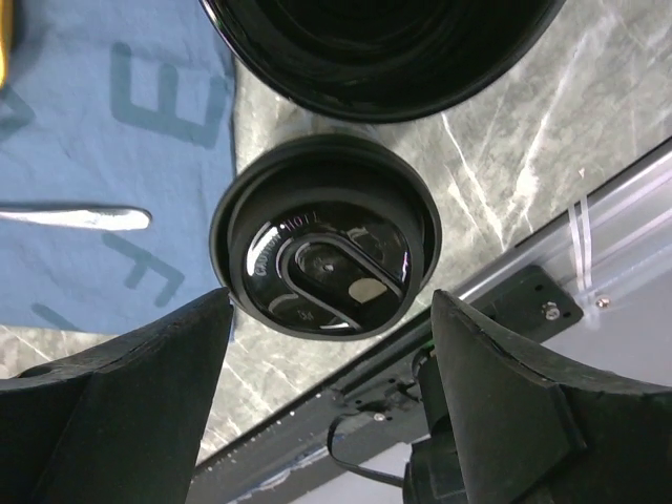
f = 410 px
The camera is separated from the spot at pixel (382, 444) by 41.9cm.
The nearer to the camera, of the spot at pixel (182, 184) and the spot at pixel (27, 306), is the spot at pixel (182, 184).
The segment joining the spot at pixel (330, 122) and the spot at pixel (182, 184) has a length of 9.4cm.
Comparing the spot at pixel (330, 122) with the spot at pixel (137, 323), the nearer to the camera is the spot at pixel (330, 122).
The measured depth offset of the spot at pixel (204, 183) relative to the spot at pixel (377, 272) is 9.2cm.
